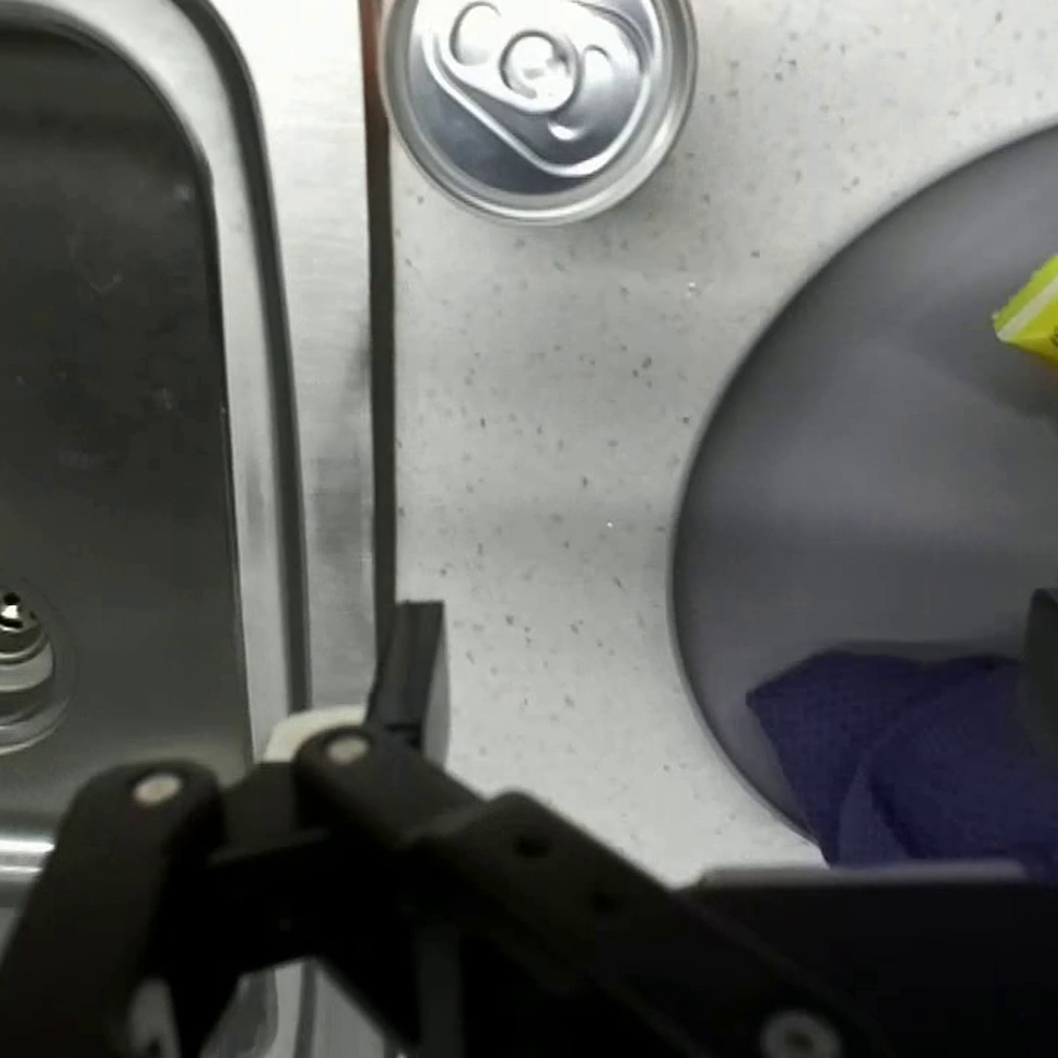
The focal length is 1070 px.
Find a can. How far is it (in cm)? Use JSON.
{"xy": [534, 85], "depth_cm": 18.7}
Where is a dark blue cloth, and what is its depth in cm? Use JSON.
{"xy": [926, 781], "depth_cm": 30.1}
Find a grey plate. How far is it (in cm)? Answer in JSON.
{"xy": [907, 494], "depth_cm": 32.6}
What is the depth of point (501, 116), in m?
0.19
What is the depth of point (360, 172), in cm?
28.9
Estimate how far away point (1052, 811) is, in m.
0.29
